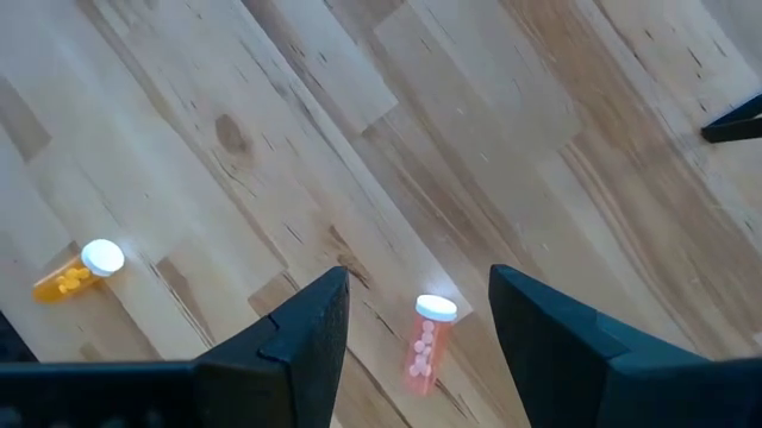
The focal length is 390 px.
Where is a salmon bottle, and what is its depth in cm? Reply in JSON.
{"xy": [435, 308], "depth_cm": 25.1}
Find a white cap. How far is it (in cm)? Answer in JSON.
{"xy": [101, 251], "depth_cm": 27.9}
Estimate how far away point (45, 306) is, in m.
0.306
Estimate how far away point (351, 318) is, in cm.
27.5
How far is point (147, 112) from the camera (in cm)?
28.0
